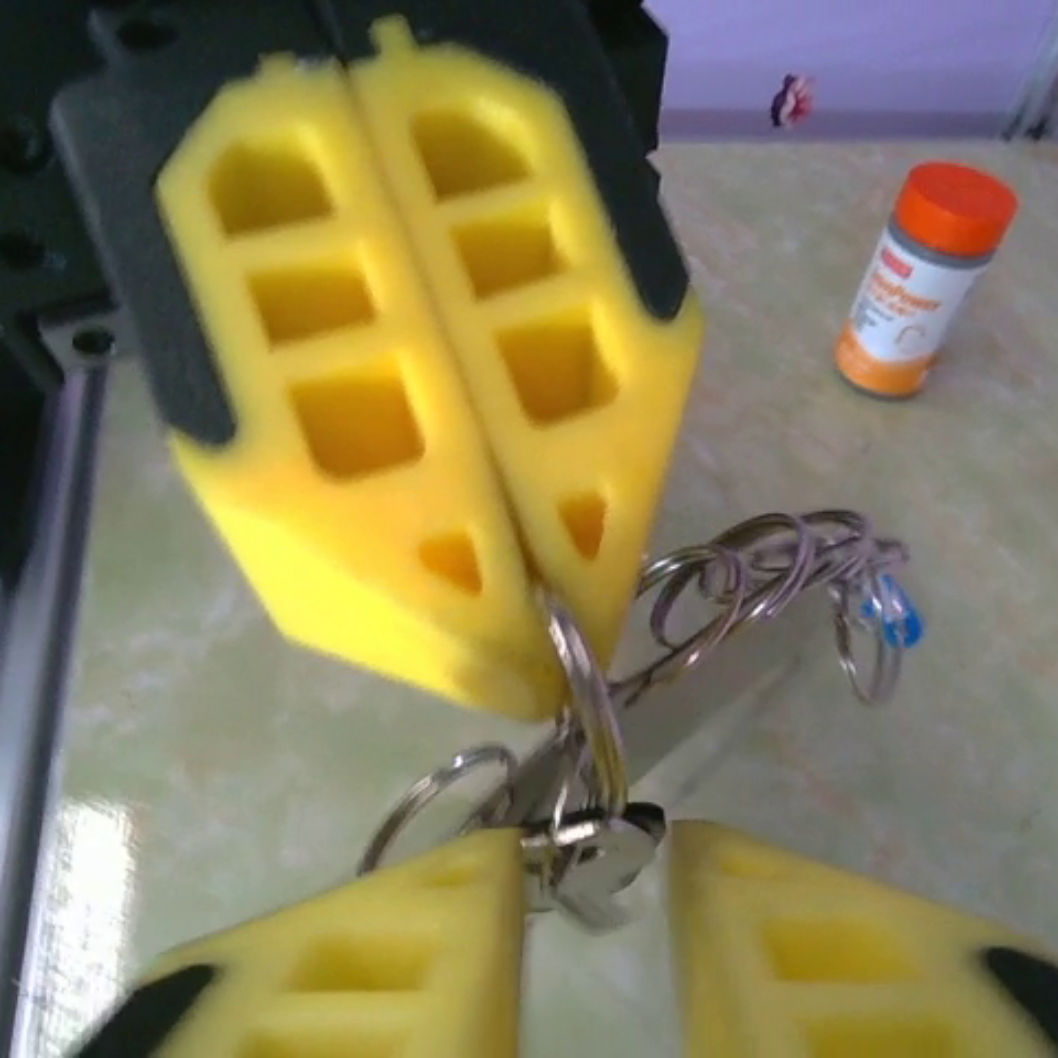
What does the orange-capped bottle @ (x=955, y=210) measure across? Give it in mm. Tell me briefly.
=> The orange-capped bottle @ (x=955, y=210) is roughly 46 millimetres across.
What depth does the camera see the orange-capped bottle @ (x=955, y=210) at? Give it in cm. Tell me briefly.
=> The range from the camera to the orange-capped bottle @ (x=955, y=210) is 37.9 centimetres.
